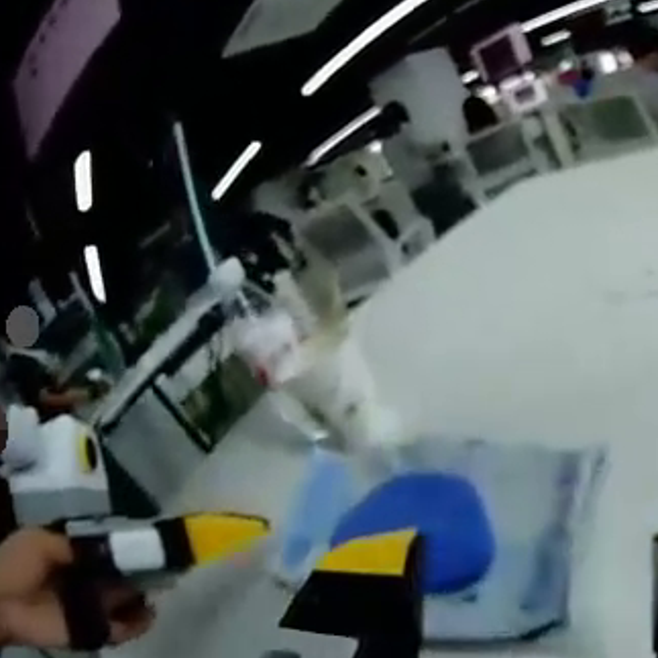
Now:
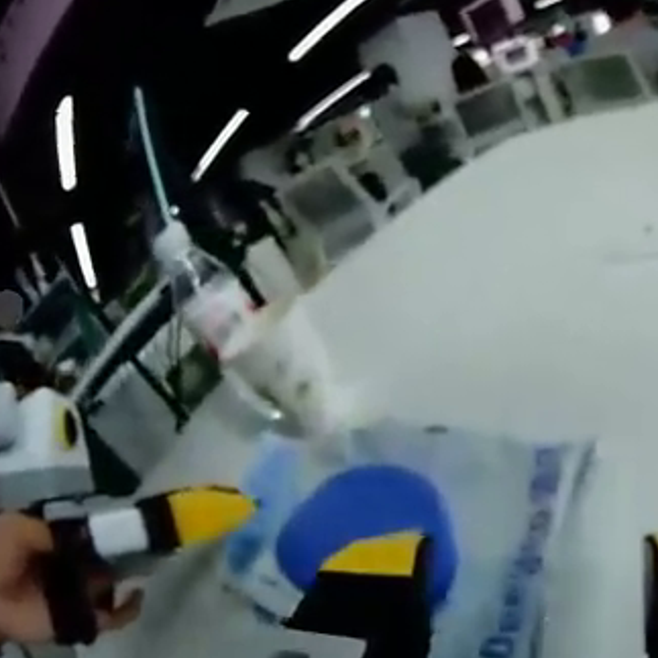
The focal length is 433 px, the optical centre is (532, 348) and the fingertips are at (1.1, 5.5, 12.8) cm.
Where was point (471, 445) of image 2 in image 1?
[504, 453]
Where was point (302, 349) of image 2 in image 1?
[350, 376]
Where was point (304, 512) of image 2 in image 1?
[357, 513]
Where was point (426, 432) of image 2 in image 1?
[465, 445]
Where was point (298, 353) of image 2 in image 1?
[346, 379]
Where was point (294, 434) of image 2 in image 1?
[341, 450]
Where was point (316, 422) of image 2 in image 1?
[361, 439]
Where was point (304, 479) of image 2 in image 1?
[354, 487]
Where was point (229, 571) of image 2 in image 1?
[282, 568]
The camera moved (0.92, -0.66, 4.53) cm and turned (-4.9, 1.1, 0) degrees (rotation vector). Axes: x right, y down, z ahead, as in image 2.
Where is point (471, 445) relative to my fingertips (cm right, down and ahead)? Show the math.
In image 1: (504, 453)
Lens distortion: small
With the camera's turn undone = (504, 453) rotated by (4.9, -1.1, 0) degrees = (496, 415)
Disparity in y = 415 - 445 = -30 px
Pixels from centre = 415 - 348 = 67 px
Depth = (focal length * move down - pixels from centre * move ahead) / disparity = (433 * (-0.66) - 67 * 4.53) / (-30) = (-285.78 - 303.51) / (-30) = -589.29 / (-30) = 19.6 cm
Right of the camera = (x - centre x) * depth / focal length = (471 - 532) * 19.6 / 433 = -2.8 cm
Down from the camera = (y - centre y) * depth / focal length = (445 - 348) * 19.6 / 433 = 4.4 cm
From the fingertips = (right, down, depth) - fingertips = (-2.8, 4.4, 19.6) - (1.1, 5.5, 12.8) = (-3.9, -1.1, 6.8) cm
Between the fingers? no
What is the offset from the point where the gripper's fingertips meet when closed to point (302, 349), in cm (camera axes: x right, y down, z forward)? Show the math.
In image 1: (350, 376)
Lens distortion: too large to triangulate
Depth ≈ 24.5 cm
Right of the camera ≈ -14.5 cm
Down from the camera ≈ 0.1 cm
From the fingertips = (right, down, depth) - fingertips = (-14.5, 0.1, 24.5) - (1.1, 5.5, 12.8) = (-15.6, -5.4, 11.7) cm
Between the fingers? no
